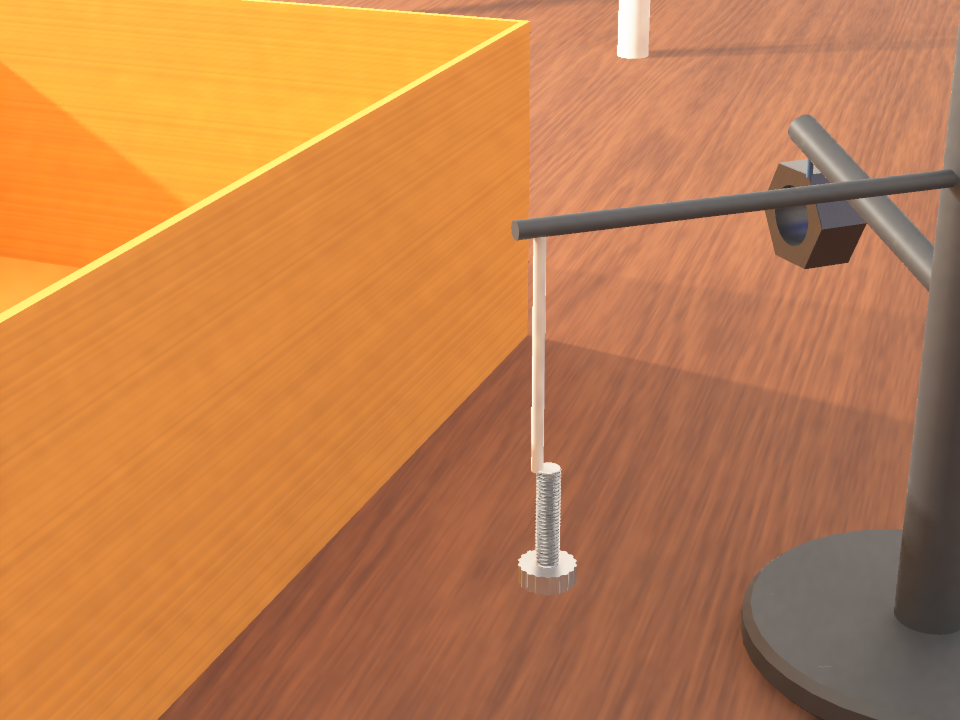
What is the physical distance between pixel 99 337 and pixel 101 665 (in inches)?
4.32

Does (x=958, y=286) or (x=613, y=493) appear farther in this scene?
(x=613, y=493)

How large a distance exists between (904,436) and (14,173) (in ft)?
1.76

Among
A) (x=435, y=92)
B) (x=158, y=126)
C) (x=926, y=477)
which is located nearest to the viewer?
(x=926, y=477)

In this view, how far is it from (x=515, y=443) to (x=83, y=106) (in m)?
0.35

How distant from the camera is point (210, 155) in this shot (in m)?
0.93

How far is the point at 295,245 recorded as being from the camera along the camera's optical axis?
0.62 m

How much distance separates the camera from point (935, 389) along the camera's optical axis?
56.7 cm

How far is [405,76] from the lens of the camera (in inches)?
34.04

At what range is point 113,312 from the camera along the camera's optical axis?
51.5cm

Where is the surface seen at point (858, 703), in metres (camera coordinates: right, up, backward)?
(0.128, -0.116, -0.563)

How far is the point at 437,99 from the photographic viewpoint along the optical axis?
0.73 m

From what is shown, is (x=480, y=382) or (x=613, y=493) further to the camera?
(x=480, y=382)

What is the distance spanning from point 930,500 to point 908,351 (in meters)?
0.31

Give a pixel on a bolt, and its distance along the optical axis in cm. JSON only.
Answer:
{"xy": [547, 557], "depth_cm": 53.3}

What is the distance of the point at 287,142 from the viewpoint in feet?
2.97

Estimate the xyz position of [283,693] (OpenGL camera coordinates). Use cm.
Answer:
(-7.0, -11.9, -59.2)

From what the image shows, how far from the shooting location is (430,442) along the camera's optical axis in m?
0.78
